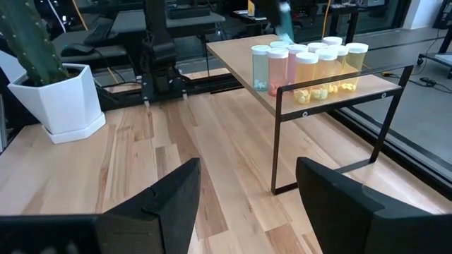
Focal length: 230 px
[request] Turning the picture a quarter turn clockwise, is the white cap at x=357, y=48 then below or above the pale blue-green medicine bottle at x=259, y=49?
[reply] below
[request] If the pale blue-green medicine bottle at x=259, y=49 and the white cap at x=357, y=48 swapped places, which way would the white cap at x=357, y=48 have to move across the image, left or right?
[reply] left
